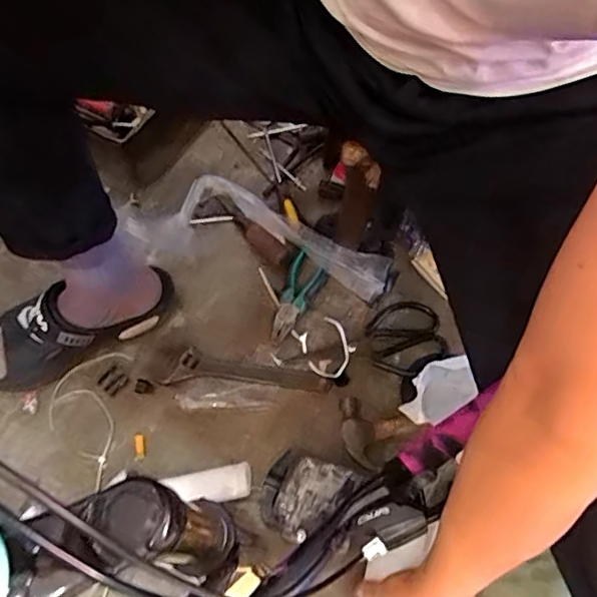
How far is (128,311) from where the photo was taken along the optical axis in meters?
0.74

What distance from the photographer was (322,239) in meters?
0.82

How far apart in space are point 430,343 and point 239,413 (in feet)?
0.92

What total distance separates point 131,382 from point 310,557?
39.4cm

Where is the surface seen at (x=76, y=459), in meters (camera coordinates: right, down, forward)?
(-0.285, 0.206, 0.716)

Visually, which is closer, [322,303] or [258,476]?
[258,476]

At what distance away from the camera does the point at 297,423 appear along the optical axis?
29.02 inches

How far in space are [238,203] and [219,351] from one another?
244 mm

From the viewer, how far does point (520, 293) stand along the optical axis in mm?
475

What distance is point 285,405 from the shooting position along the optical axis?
2.455 feet

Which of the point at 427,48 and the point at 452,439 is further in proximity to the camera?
the point at 452,439

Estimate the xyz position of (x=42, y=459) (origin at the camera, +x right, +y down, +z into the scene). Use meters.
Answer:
(-0.328, 0.206, 0.715)

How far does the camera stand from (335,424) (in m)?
0.74

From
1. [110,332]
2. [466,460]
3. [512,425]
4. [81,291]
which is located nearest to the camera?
[512,425]

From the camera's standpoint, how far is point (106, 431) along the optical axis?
2.403 ft

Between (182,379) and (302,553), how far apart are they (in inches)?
13.38

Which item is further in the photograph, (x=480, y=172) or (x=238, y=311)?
(x=238, y=311)

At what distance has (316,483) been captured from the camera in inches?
25.96

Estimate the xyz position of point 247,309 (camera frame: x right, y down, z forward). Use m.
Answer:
(-0.074, 0.015, 0.816)

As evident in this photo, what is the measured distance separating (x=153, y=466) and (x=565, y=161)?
58.1 centimetres

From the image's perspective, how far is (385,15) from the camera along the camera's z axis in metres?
0.38

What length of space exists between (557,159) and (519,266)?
9.1 centimetres

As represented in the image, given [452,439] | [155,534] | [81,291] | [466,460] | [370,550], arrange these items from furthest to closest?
1. [81,291]
2. [452,439]
3. [370,550]
4. [466,460]
5. [155,534]
